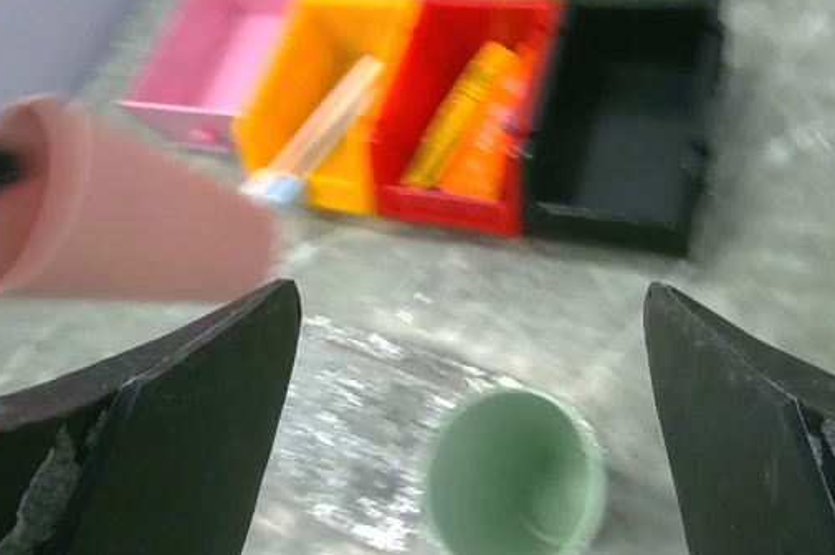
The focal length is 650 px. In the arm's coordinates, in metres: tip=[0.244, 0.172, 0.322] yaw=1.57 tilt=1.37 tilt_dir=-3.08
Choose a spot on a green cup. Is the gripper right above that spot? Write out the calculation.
Green cup: at (515, 478)
Spot straight below the gripper: (637, 464)
Error right in the image ≈ -0.074 m
Error up in the image ≈ -0.008 m
Image right, in the arm's axes = (cos(yaw), sin(yaw)) = (cos(1.57), sin(1.57)) = (0.001, 1.000)
Image up, in the arm's axes = (-sin(yaw), cos(yaw)) = (-1.000, 0.001)
Move = error right * image right + error up * image up = -0.074 * (0.001, 1.000) + (-0.008) * (-1.000, 0.001) = (0.008, -0.074) m
Target = tip + move = (0.244, 0.172) + (0.008, -0.074) = (0.252, 0.098) m
Distance to move = sqrt(0.008^2 + (-0.074)^2) = 0.074 m
Lined up (within 0.02 m)? 0.074 >= 0.02, so no
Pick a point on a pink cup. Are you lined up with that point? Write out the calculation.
Pink cup: at (109, 220)
Spot straight below the gripper: (637, 464)
Error right in the image ≈ -0.170 m
Error up in the image ≈ 0.068 m
Image right, in the arm's axes = (cos(yaw), sin(yaw)) = (cos(1.57), sin(1.57)) = (0.001, 1.000)
Image up, in the arm's axes = (-sin(yaw), cos(yaw)) = (-1.000, 0.001)
Move = error right * image right + error up * image up = -0.170 * (0.001, 1.000) + 0.068 * (-1.000, 0.001) = (-0.068, -0.170) m
Target = tip + move = (0.244, 0.172) + (-0.068, -0.170) = (0.176, 0.002) m
Distance to move = sqrt((-0.068)^2 + (-0.170)^2) = 0.183 m
Lined up (within 0.02 m)? 0.183 >= 0.02, so no
